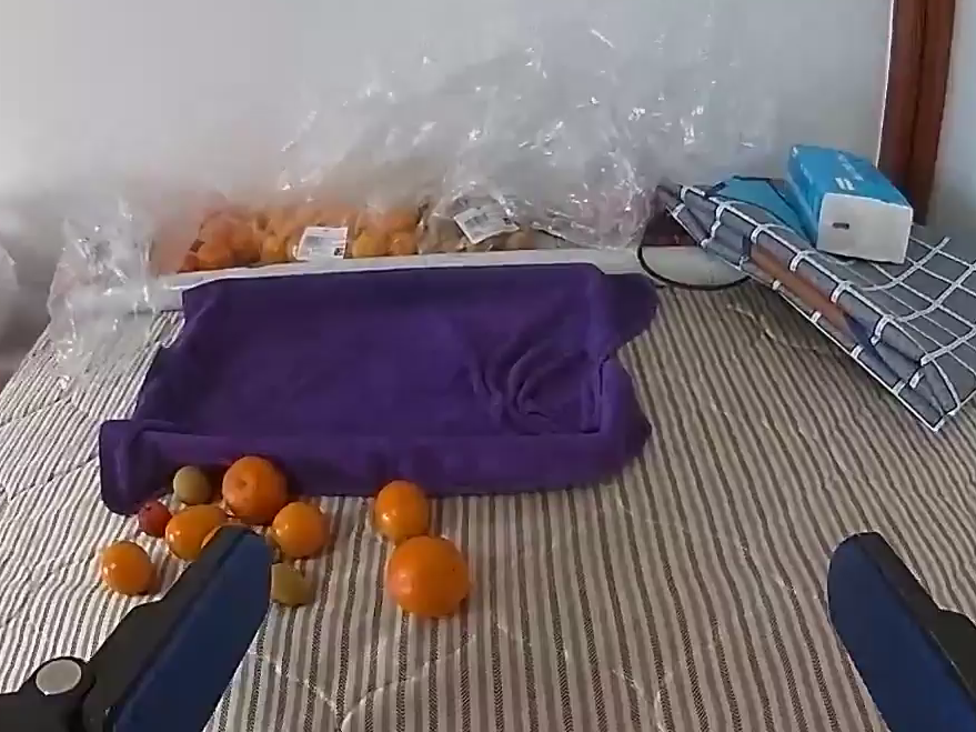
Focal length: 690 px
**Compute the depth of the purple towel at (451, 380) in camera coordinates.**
48.7 centimetres

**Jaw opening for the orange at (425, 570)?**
4.3 centimetres

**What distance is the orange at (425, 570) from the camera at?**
32.6 centimetres

